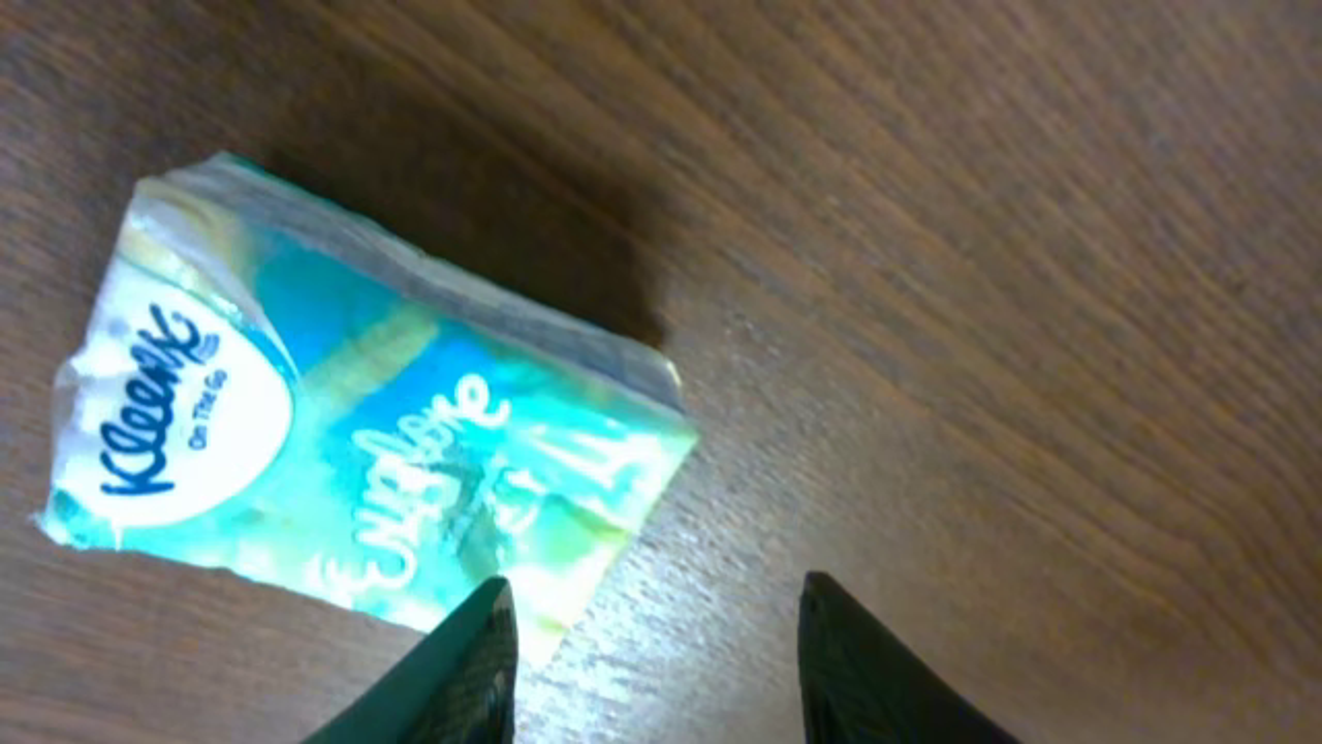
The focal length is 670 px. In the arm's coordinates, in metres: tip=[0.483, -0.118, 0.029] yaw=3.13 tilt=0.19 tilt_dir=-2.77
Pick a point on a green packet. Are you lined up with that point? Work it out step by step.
Green packet: pixel (356, 432)
Going straight down, the gripper lands at: (643, 560)
Error right in the image ≈ -0.037 m
Error up in the image ≈ 0.028 m
Image right, in the arm's axes = (cos(yaw), sin(yaw)) = (cos(3.13), sin(3.13)) = (-1.000, 0.012)
Image up, in the arm's axes = (-sin(yaw), cos(yaw)) = (-0.012, -1.000)
Move = error right × image right + error up × image up = -0.037 × (-1.000, 0.012) + 0.028 × (-0.012, -1.000) = (0.037, -0.028) m
Goal = tip + move = (0.483, -0.118) + (0.037, -0.028) = (0.520, -0.146) m
Length of the move = √(0.037² + (-0.028)²) = 0.046 m
Lined up (within 0.02 m)? 0.046 ≥ 0.02, so no
